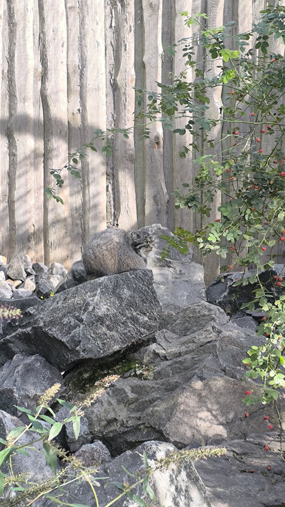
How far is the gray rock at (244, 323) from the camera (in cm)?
455.5
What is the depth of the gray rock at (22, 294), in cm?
578.5
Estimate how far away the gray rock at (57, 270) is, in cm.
655.5
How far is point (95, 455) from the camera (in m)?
2.812
